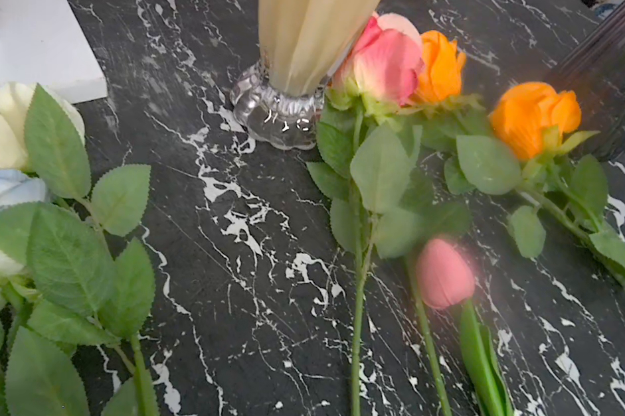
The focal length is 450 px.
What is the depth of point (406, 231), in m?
0.312
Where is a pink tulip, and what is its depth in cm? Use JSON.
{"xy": [447, 280], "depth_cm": 29.2}
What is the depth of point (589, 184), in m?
0.360
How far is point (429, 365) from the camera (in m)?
0.294
